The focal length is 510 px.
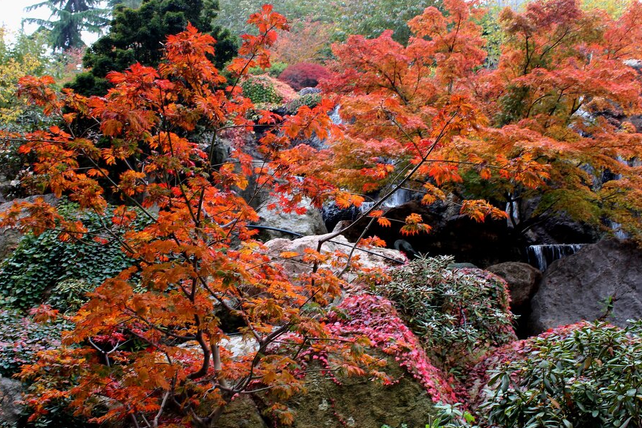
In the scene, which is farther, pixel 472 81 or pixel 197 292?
pixel 472 81

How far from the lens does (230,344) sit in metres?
5.79

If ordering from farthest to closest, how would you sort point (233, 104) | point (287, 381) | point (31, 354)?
point (31, 354) → point (233, 104) → point (287, 381)

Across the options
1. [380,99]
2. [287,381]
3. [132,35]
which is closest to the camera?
[287,381]

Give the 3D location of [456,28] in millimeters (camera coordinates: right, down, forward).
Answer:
(2468, -3347, 9359)

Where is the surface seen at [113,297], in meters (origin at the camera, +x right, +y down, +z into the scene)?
(-1.28, 0.52, 3.20)

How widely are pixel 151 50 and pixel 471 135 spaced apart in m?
7.56

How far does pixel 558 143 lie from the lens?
285 inches

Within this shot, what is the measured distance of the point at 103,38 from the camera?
448 inches

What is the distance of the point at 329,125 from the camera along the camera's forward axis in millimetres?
4016

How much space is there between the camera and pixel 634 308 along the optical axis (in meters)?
8.32

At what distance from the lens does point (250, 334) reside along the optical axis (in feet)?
12.8

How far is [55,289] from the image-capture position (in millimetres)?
7444

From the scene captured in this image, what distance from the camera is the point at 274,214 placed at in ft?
35.8

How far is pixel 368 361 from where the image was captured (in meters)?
4.34

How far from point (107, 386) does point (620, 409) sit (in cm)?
370

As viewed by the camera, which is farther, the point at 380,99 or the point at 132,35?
the point at 132,35

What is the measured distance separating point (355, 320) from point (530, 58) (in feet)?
21.1

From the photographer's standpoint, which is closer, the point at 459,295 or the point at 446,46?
the point at 459,295

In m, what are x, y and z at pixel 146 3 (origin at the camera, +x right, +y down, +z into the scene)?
(-3.81, -4.59, 11.59)

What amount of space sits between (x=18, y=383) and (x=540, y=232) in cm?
1027

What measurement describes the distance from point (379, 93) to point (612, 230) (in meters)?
4.93

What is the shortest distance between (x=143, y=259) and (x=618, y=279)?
8139 mm
